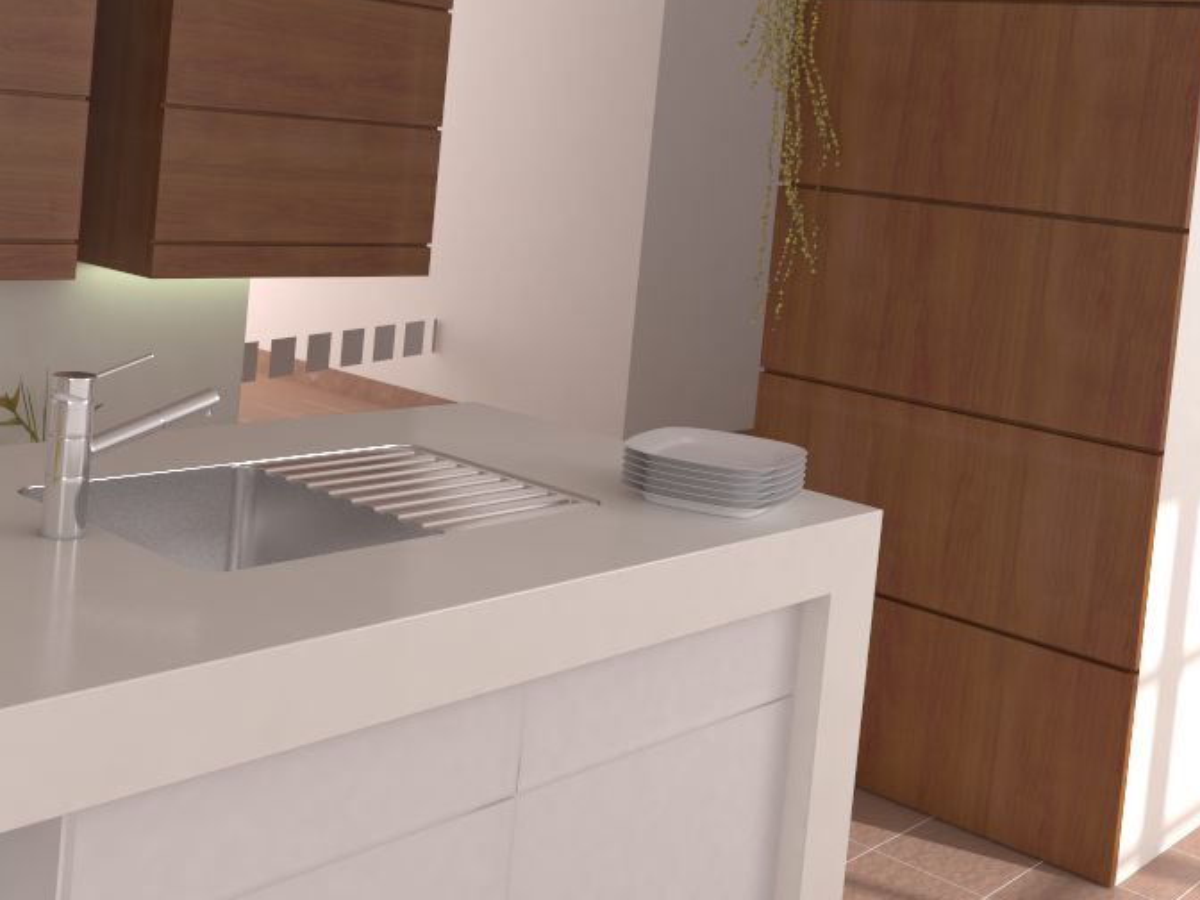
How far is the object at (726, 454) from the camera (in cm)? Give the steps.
Endpoints: (624, 449), (806, 454)
Actual size: about 24.6 cm
Apparent size = sqrt((806 - 624)^2 + (454 - 449)^2) = 182 px
Focal length: about 1580 px
Depth = focal length * actual size / apparent size = 1580 * 24.6 / 182 = 213.6 cm
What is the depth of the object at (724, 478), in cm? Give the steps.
Endpoints: (623, 477), (803, 481)
Actual size: about 24.3 cm
Apparent size = sqrt((803 - 623)^2 + (481 - 477)^2) = 180 px
Depth = focal length * actual size / apparent size = 1580 * 24.3 / 180 = 213.3 cm
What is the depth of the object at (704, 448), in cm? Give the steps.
Endpoints: (628, 439), (804, 459)
Actual size: about 23.9 cm
Apparent size = sqrt((804 - 628)^2 + (459 - 439)^2) = 177 px
Depth = focal length * actual size / apparent size = 1580 * 23.9 / 177 = 213.3 cm
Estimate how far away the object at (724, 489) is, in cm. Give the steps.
Endpoints: (623, 481), (803, 485)
Actual size: about 24.2 cm
Apparent size = sqrt((803 - 623)^2 + (485 - 481)^2) = 180 px
Depth = focal length * actual size / apparent size = 1580 * 24.2 / 180 = 212.4 cm
